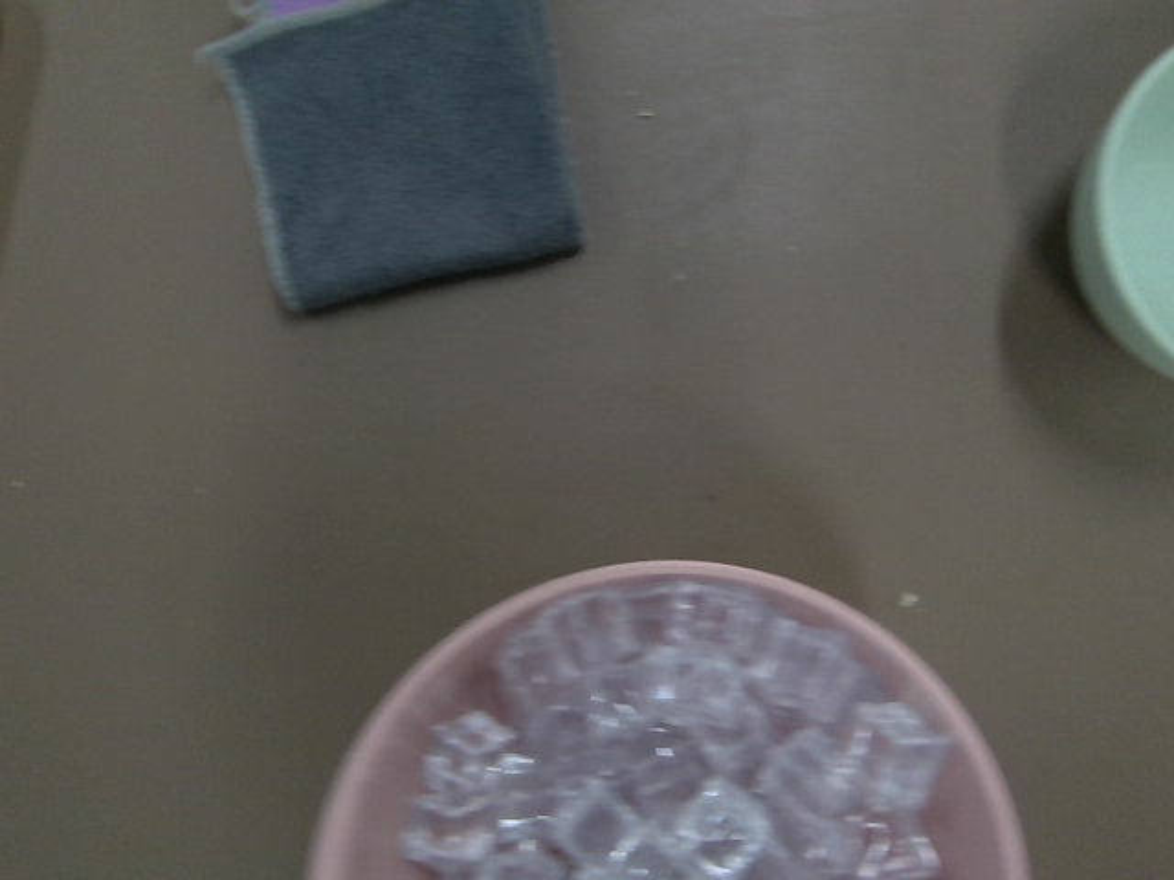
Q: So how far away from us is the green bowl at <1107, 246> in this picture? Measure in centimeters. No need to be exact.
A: around 29 centimeters
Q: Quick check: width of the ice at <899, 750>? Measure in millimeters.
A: around 25 millimeters
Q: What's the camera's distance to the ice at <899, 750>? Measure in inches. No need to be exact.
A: around 10 inches
